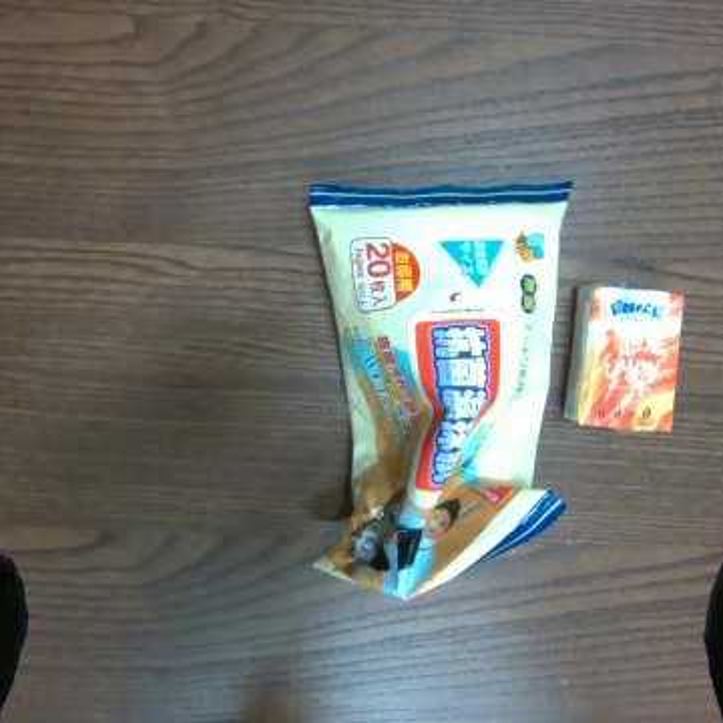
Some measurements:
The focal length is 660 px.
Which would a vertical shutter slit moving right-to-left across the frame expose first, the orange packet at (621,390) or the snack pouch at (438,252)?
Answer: the orange packet
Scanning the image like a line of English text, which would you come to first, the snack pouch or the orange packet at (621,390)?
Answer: the snack pouch
